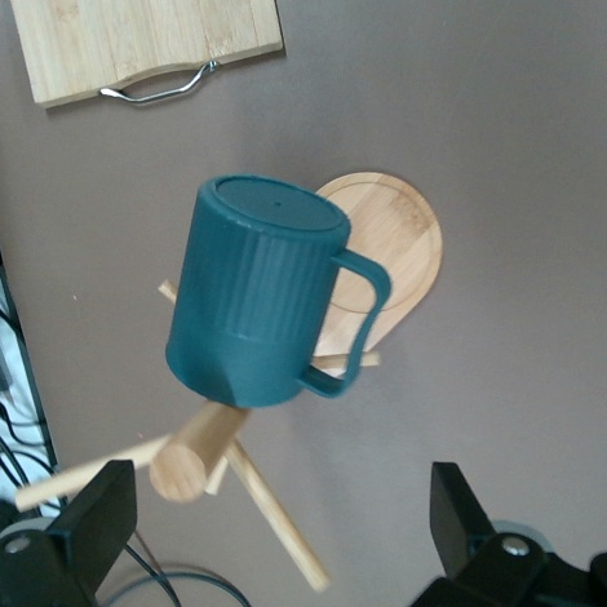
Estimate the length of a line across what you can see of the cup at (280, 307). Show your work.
Actual span ~ 11.4 cm
Endpoints: (261, 405), (304, 190)
Span in pixels = sqrt((304 - 261)**2 + (405 - 190)**2) = 219 px
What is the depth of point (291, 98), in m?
0.46
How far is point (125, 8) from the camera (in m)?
0.45
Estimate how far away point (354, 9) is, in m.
0.45
